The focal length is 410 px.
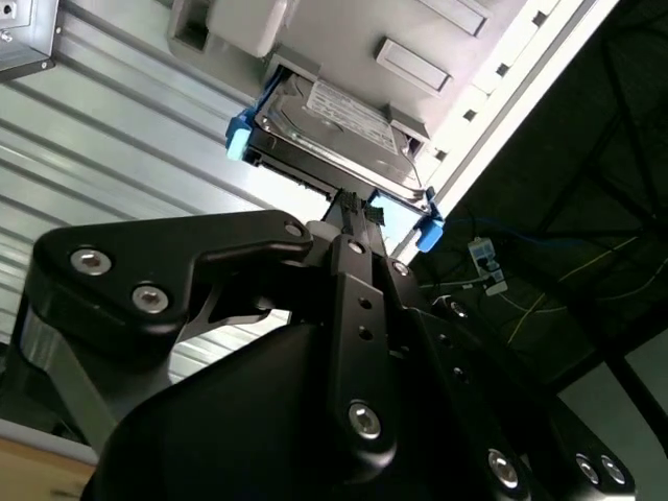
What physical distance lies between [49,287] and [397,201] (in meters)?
0.164

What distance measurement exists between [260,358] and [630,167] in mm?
1400

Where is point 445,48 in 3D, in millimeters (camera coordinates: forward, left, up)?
(300, -83, 147)

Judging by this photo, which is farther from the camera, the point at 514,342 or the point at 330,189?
the point at 514,342

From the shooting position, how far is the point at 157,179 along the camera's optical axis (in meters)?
0.376

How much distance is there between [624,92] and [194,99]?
3.875 ft

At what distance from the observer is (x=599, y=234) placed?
1.003 metres

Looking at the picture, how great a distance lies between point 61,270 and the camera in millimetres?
66

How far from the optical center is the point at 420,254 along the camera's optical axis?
1.377 metres

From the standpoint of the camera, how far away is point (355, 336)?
82mm

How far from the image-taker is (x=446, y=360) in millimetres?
87

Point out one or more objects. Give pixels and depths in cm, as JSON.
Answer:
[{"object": "disk", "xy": [336, 114], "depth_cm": 25.0}]

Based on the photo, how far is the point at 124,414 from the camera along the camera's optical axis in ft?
0.206

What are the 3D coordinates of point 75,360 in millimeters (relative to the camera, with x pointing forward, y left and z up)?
(67, 42, -18)

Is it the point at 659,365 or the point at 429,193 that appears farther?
the point at 659,365

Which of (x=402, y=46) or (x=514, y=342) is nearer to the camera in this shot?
(x=402, y=46)

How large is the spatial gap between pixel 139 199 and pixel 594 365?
5.594ft

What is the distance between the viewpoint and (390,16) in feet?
0.956
